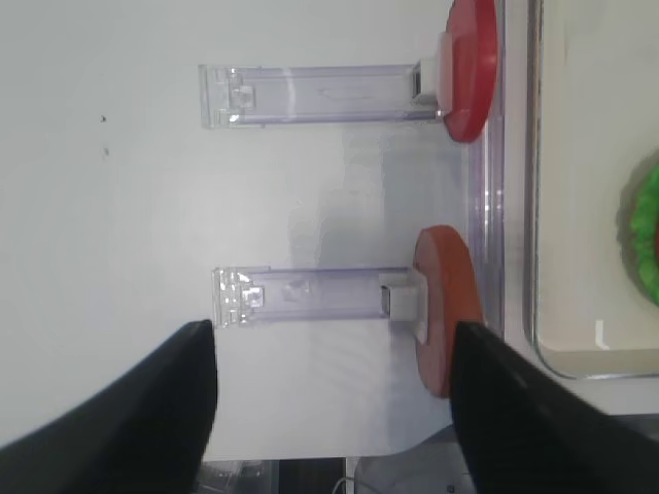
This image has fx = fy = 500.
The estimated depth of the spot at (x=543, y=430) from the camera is 7 centimetres.
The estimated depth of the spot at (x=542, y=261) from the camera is 33 centimetres.
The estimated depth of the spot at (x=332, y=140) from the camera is 32 centimetres.
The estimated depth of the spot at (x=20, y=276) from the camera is 32 centimetres.
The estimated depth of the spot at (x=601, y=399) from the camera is 34 centimetres.
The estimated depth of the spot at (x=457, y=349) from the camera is 11 centimetres.
